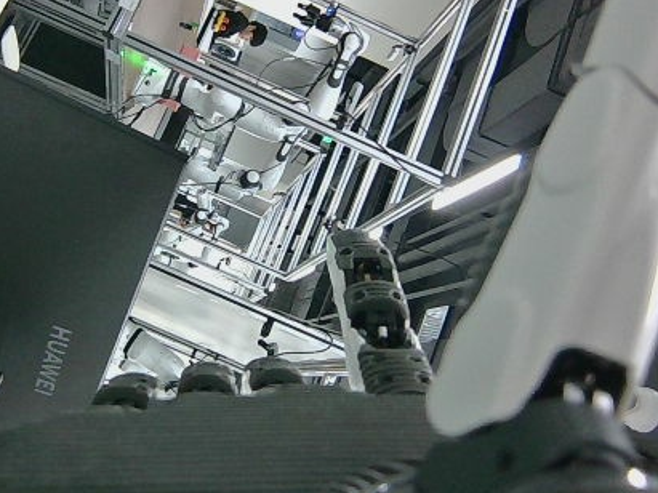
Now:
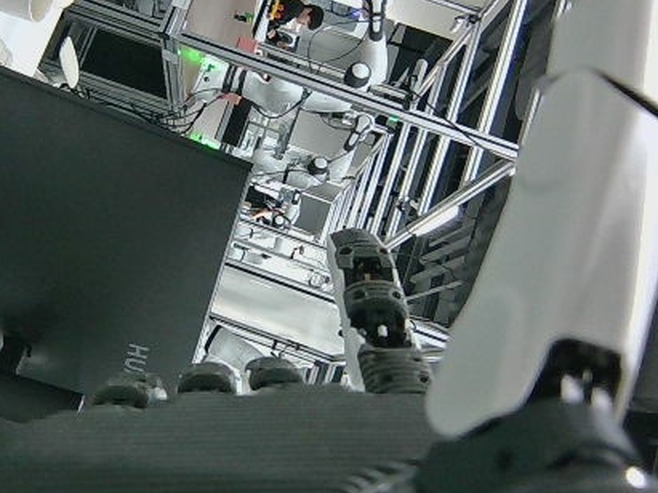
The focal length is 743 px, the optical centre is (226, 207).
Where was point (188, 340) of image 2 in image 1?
[112, 332]
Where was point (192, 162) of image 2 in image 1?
[132, 150]
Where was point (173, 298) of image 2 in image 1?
[101, 283]
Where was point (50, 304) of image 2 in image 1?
out of view
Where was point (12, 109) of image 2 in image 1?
out of view
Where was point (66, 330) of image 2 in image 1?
out of view
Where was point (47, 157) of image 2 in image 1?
out of view
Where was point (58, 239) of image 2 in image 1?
out of view
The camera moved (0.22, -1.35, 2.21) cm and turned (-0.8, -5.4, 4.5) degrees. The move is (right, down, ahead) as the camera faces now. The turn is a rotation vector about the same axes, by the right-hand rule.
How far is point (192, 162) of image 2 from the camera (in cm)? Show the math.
Match in image 1: (132, 150)
Lens distortion: small
With the camera's turn undone = (132, 150) rotated by (0.8, 5.4, -4.5) degrees = (198, 145)
Parallax in y = 145 - 162 = -17 px
Pixels from centre = 145 - 207 = -62 px
Depth = (focal length * move down - pixels from centre * move ahead) / parallax = (743 * (-1.35) - (-62) * 2.21) / (-17) = (-1003.05 - (-137.02)) / (-17) = -866.03 / (-17) = 50.9 cm
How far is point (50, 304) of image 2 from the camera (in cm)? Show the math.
Match in image 1: out of view, so can't triangulate
Depth by eye ~ 64.6 cm
